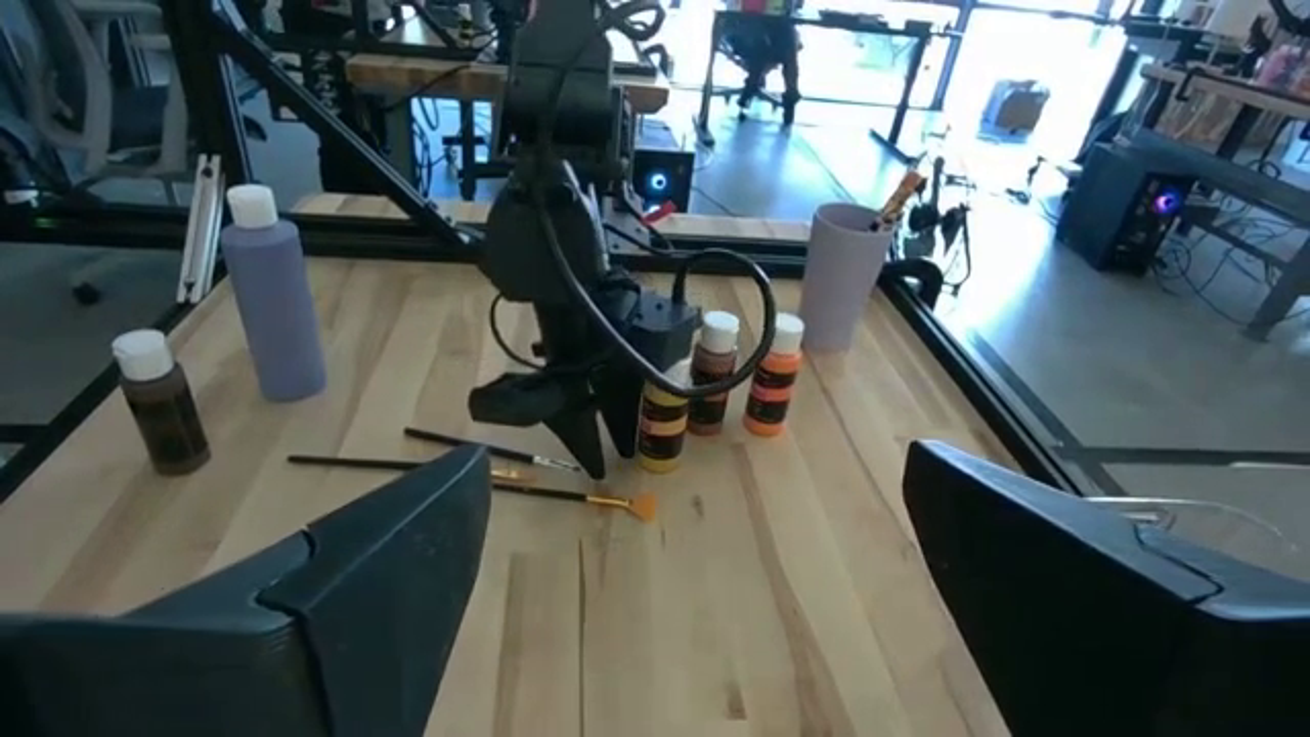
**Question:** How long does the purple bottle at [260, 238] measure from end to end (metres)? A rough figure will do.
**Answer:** Roughly 0.17m.

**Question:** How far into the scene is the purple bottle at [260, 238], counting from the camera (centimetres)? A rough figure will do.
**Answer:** Somewhere near 45cm.

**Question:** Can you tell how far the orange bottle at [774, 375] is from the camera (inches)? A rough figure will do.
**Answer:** It's 20in away.

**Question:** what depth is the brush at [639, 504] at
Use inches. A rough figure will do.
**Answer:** It's roughly 18in from the lens.

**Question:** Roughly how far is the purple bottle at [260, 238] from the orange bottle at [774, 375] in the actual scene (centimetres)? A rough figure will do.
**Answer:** 38cm or so.

